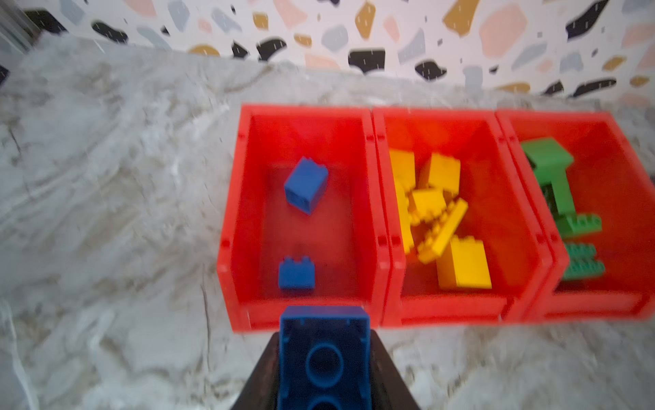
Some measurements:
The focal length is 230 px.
Query: If the square yellow brick @ [440, 173] and the square blue lego @ [324, 333] swapped places, would the square yellow brick @ [440, 173] end up farther from the camera than it is now?
Result: no
Query: Spin the picture a full turn in its own plane. Which side of the square blue lego @ [324, 333] is the square yellow brick @ [440, 173] on then, left or right?
Result: right
Query: Which side of the square blue lego @ [324, 333], left or right as the camera sees it, would you poke so that it slides closer to the square yellow brick @ [440, 173]?
Result: left
Query: Should the photographer's focus distance for the square yellow brick @ [440, 173] be set nearer or farther compared with that for the square blue lego @ [324, 333]?
Result: farther
Query: If you crop this photo a little at a time from the top edge, which of the square yellow brick @ [440, 173] or the square blue lego @ [324, 333] gets cut off first?
Result: the square yellow brick
